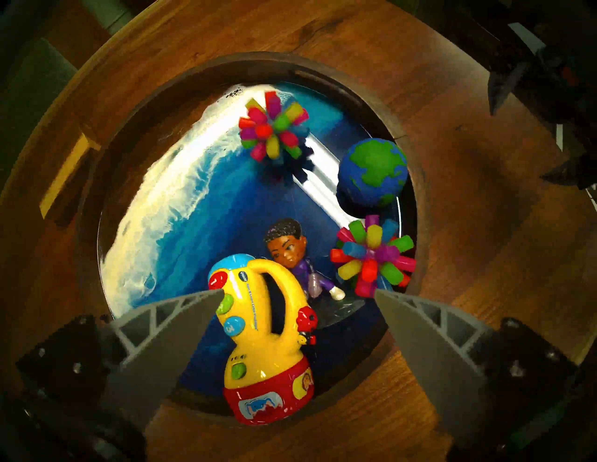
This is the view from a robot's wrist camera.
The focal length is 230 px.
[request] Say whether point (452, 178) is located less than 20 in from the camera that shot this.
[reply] Yes.
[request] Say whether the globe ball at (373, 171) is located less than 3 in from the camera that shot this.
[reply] No.
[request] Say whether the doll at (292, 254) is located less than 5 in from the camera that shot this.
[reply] No.
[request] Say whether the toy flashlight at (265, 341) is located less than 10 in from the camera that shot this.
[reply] Yes.
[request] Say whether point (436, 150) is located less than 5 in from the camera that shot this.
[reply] No.
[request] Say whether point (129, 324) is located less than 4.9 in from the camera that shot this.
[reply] Yes.
